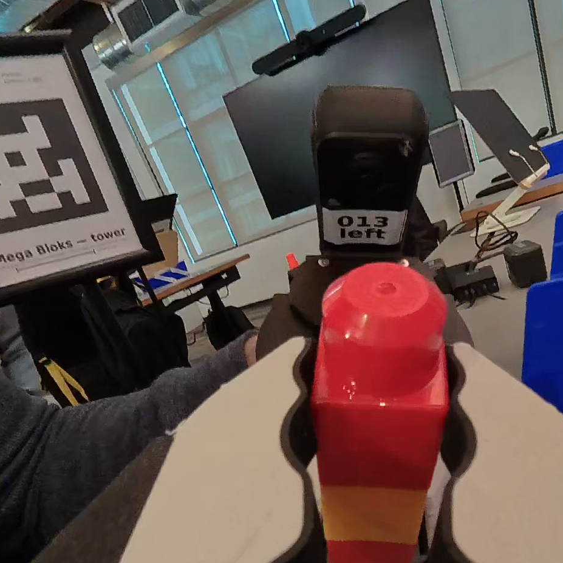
[request] Can you estimate how far the spot at (81, 201) is from the spot at (301, 381)?
[A] 16.7 inches
[B] 30.0 inches
[C] 96.4 inches
[D] 53.7 inches
[reply] [B] 30.0 inches
[request] How far into the scene is the spot at (377, 25), counting from the camera?
[A] 141.6 inches
[B] 72.0 inches
[C] 36.6 inches
[reply] [A] 141.6 inches
[request] When you look at this picture and think about how far things are from the camera, which would you say is nearer, the spot at (529, 283) or the spot at (425, 222)?
[A] the spot at (425, 222)
[B] the spot at (529, 283)
[reply] [B] the spot at (529, 283)
[request] Depth check: is the spot at (301, 381) in front of the spot at (196, 458) from the camera's point of view?
[A] Yes
[B] No
[reply] [B] No
[request] Tell me: the spot at (362, 444) or the spot at (81, 201), which is nearer the camera?
[A] the spot at (362, 444)
[B] the spot at (81, 201)
[reply] [A] the spot at (362, 444)
[request] Can you estimate how far the spot at (196, 458) is from the spot at (377, 25)?
[A] 155.0 inches
[B] 49.0 inches
[C] 87.2 inches
[reply] [A] 155.0 inches
[request] For the log: distance between the spot at (362, 444) and the spot at (425, 222)?
[A] 83.2 inches
[B] 41.6 inches
[reply] [A] 83.2 inches
